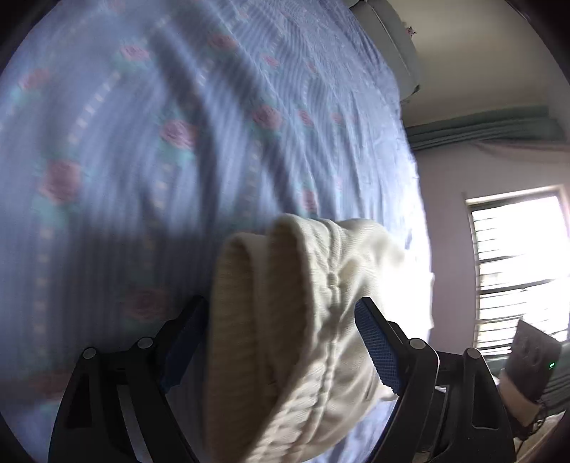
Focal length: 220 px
[request] What distance is pixel (457,275) from the camera at? No need to be exact.
[reply] 1.41 metres
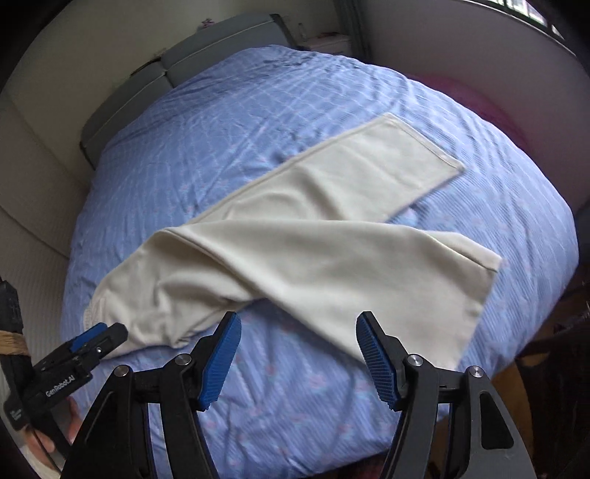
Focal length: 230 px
[request] What distance is pixel (372,114) from the camera at? No need to be exact.
[reply] 0.46 metres
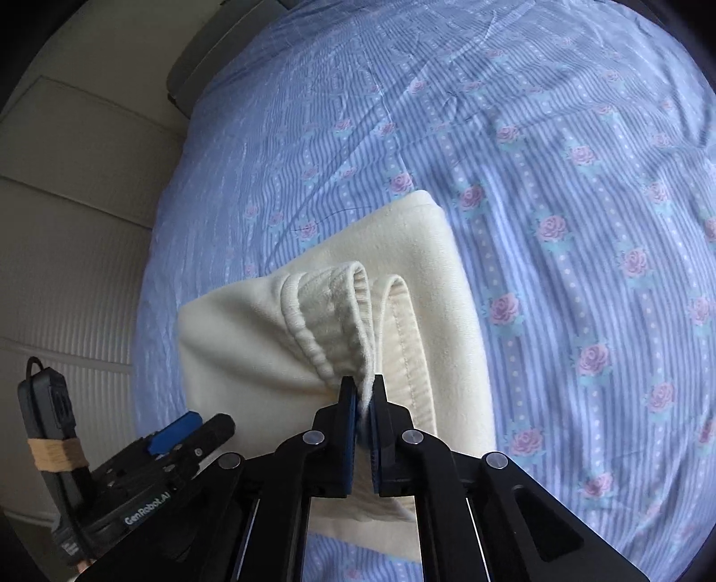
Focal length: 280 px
[request] What distance is pixel (223,158) from the camera at? No need to be exact.
[reply] 0.48 metres
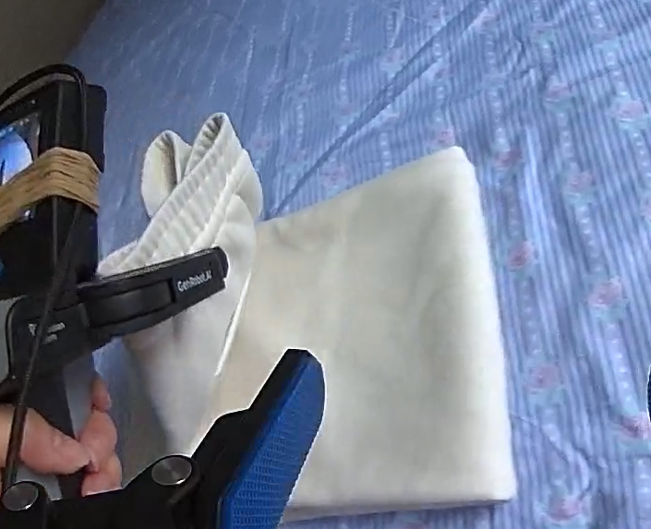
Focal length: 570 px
[request] What distance is pixel (15,57) from the camera at? No need to be exact.
[reply] 1.79 metres
